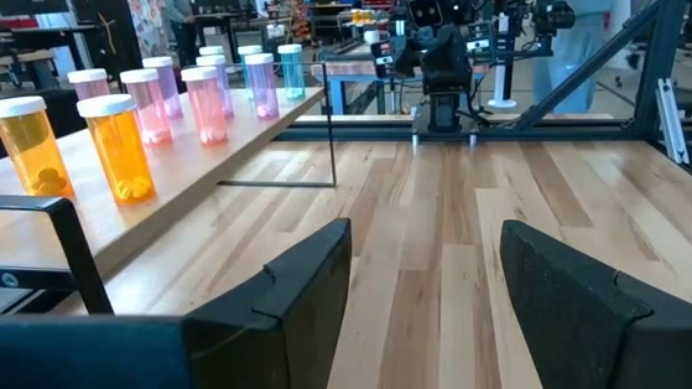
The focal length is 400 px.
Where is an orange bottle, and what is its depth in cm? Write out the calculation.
Pixel: (107, 110)
Endpoints: (104, 97), (129, 203)
Span in the image = √((129 - 104)² + (203 - 97)²) = 109 px
True span ≈ 6.5 cm
Depth = focal length · true span / span in the image = 400 · 6.5 / 109 = 23.9 cm
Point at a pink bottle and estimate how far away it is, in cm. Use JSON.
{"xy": [140, 79], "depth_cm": 33.1}
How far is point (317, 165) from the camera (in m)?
0.68
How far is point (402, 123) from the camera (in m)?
0.83
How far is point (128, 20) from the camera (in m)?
3.95
